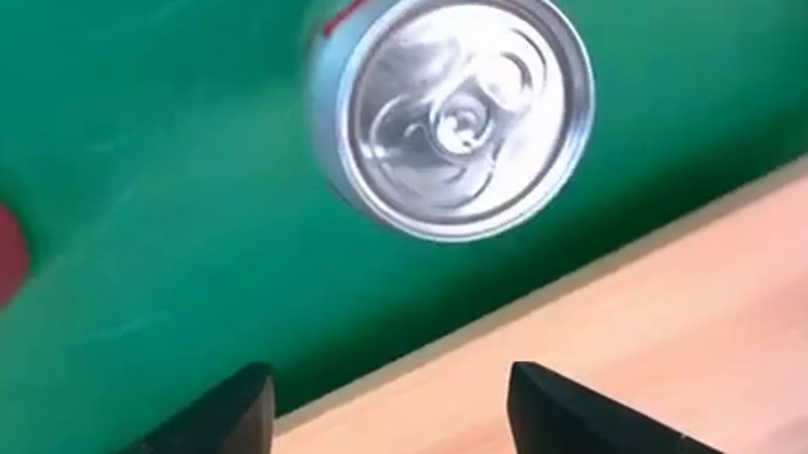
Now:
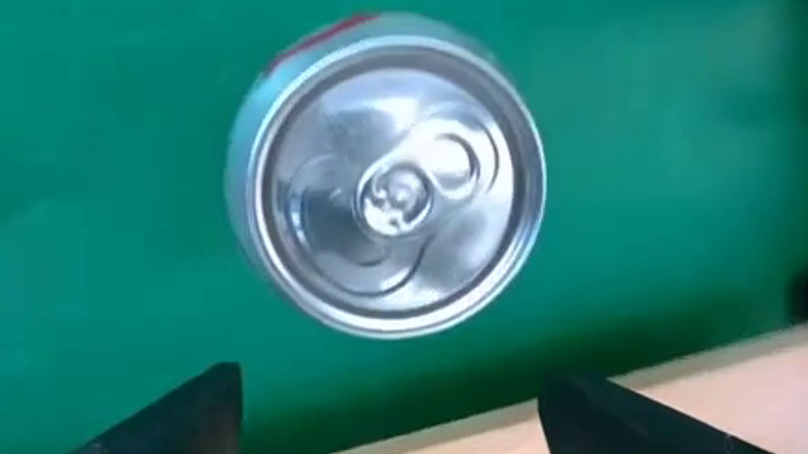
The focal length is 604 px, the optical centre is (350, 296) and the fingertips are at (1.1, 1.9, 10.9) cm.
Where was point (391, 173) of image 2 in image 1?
[456, 100]
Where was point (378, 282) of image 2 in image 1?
[463, 192]
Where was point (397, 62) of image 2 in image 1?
[443, 1]
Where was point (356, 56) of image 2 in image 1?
[410, 8]
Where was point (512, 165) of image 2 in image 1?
[559, 69]
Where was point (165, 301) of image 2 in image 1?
[262, 243]
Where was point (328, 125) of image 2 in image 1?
[394, 71]
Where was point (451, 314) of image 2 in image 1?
[527, 206]
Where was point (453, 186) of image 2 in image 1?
[510, 98]
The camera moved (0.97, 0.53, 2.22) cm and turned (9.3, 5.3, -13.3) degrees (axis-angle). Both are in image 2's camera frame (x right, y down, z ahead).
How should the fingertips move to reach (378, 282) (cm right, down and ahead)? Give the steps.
In image 1: (463, 192)
Lens distortion: small
Without the rotation = (463, 192) rotated by (-9.3, -5.3, 13.3) degrees = (415, 313)
Parallax in x = 415 - 378 = 37 px
Pixels from centre = 415 - 350 = 65 px
Depth = (focal length · move right - pixels from centre · move ahead) / parallax = (604 · 0.97 - 65 · 2.22) / 37 = (585.88 - 144.3) / 37 = 441.58 / 37 = 11.9 cm
Right of the camera = (x - centre x) · depth / focal length = (378 - 350) · 11.9 / 604 = 0.6 cm
Down from the camera = (y - centre y) · depth / focal length = (282 - 296) · 11.9 / 604 = -0.3 cm
Offset = (right, down, depth) - fingertips = (0.6, -0.3, 11.9) - (1.1, 1.9, 10.9) = (-0.5, -2.2, 1.0) cm
Would the fingertips close on that exact spot? no
